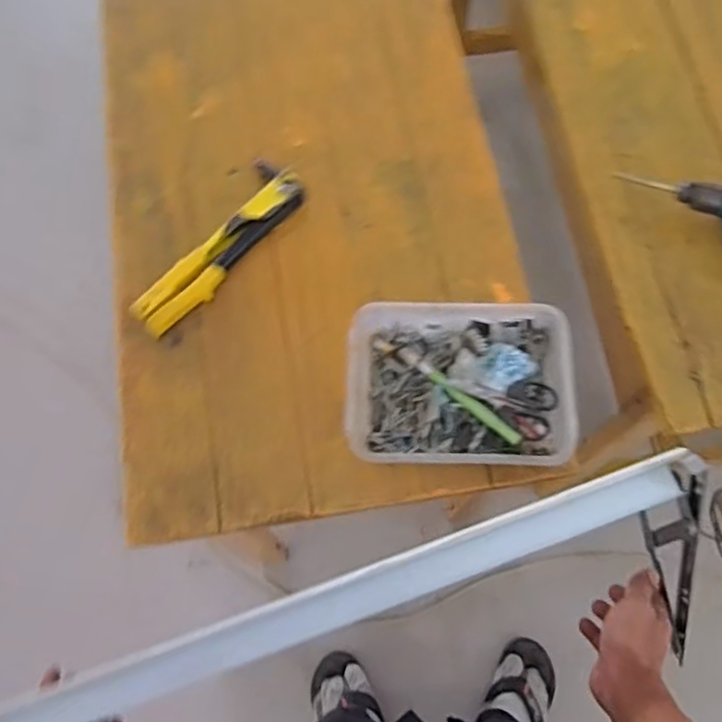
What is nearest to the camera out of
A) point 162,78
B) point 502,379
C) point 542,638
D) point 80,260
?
point 502,379

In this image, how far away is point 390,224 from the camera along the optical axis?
80.6 cm

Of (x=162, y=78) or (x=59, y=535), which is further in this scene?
(x=59, y=535)

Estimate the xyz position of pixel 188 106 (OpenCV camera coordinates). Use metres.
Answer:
(-0.221, -0.326, 0.864)

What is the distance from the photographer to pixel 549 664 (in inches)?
50.11

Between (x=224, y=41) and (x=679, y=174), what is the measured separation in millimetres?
605

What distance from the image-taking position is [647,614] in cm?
60.7

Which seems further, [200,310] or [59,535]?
[59,535]

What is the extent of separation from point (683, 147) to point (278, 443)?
61.0 cm

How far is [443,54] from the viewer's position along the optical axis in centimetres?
88.9

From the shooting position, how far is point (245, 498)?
2.303ft

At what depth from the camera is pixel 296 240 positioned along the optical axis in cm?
80.3

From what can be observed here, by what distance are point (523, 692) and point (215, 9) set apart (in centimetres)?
124.4

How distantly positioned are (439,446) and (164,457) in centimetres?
29.4

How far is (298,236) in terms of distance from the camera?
2.638 feet

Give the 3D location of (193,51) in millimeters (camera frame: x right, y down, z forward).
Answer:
(-221, -408, 887)

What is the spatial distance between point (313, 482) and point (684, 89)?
2.215 ft

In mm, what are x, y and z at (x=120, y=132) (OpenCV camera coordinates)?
(-306, -291, 857)

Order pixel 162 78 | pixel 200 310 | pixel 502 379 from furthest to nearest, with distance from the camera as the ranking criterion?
pixel 162 78 > pixel 200 310 > pixel 502 379

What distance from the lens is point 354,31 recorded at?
2.964 ft

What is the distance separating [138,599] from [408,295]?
3.299ft

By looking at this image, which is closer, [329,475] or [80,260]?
[329,475]

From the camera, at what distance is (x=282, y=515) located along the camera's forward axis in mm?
704
